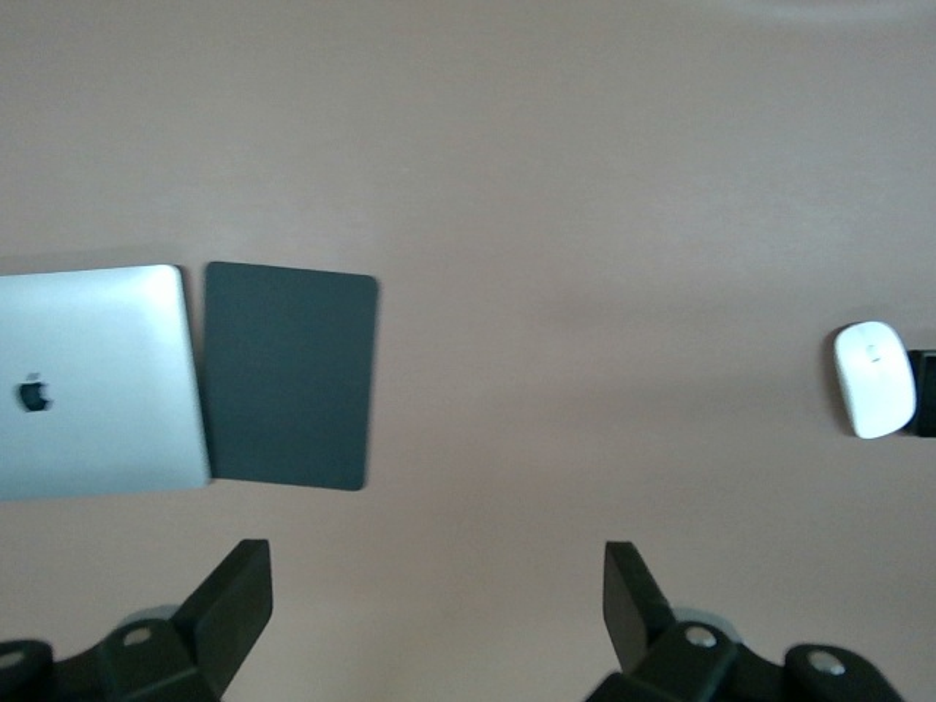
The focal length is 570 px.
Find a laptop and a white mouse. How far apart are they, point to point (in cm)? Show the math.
Laptop: pixel (98, 388), depth ≈ 52.0 cm
White mouse: pixel (875, 373), depth ≈ 51.8 cm
Gap across the image ≈ 71.7 cm
Depth gap = 52.0 - 51.8 = 0.2 cm
Total distance = sqrt(gap across the image^2 + depth gap^2) = sqrt(71.7^2 + 0.2^2) = 71.7 cm
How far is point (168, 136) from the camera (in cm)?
49.8
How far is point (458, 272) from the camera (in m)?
0.520
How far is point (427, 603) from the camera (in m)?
0.569
